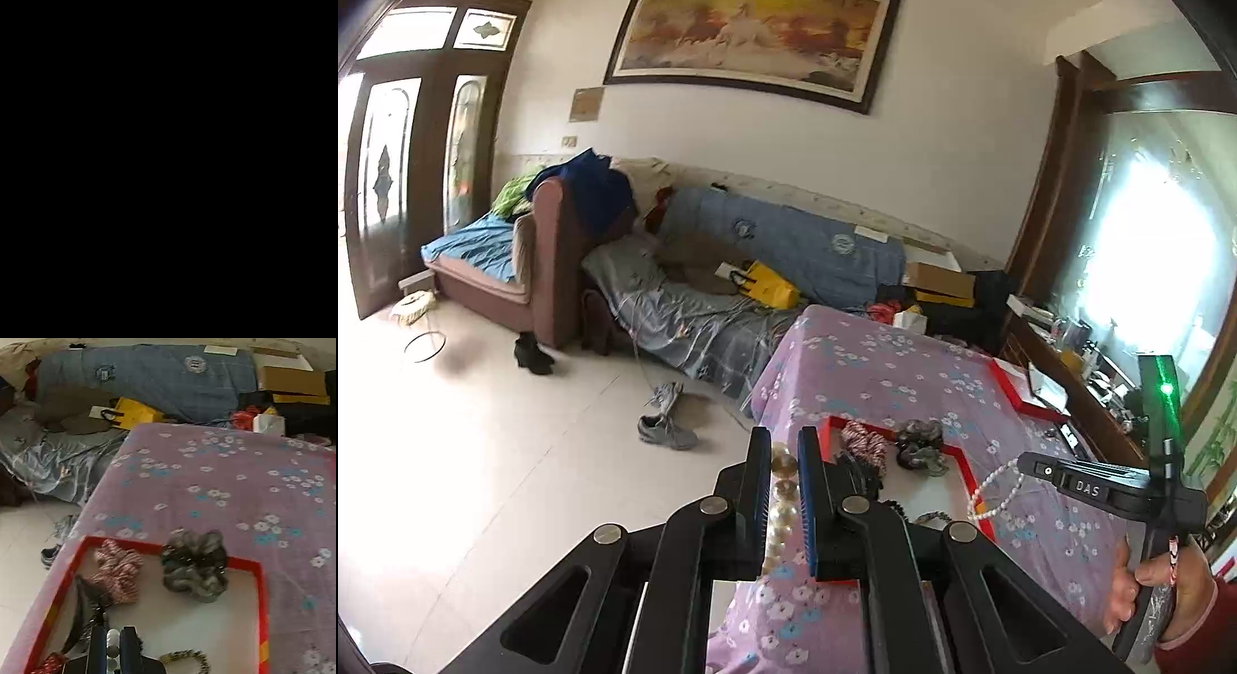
Prompt: Is the red tray seen at <261, 611> further back in the scene than the cluttered sofa seen at <145, 369>? Write 1 for yes and 0 for no.
Response: 0

Prompt: If you measured from the camera, would the grey scrunchie seen at <194, 571> or the spot at pixel <28, 569> be closer?
Response: The grey scrunchie seen at <194, 571>

Prompt: is the camera less than 0.5 metres away from the spot at pixel <168, 589>
Write 1 for yes and 0 for no.
Response: 1

Prompt: Which is further off, the spot at pixel <248, 466> or the spot at pixel <30, 504>?
Response: The spot at pixel <30, 504>

Prompt: Let me know the depth of the spot at pixel <78, 507>. Give it in metres.
Response: 1.69 metres

Prompt: Please report the distance between the lens and the spot at pixel <96, 390>. Give it in metres.
Response: 1.73 metres

